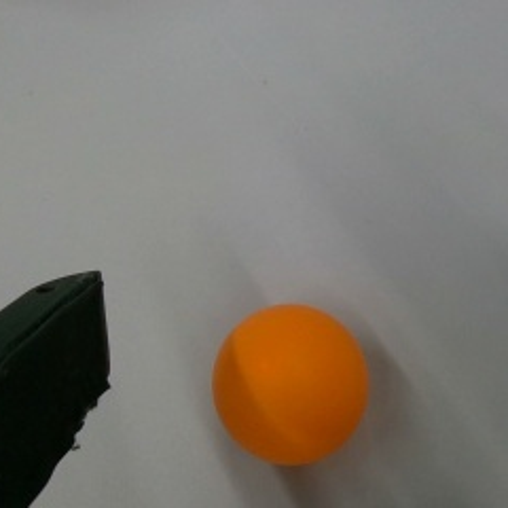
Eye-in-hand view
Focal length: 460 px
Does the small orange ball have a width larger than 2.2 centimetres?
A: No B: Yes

B

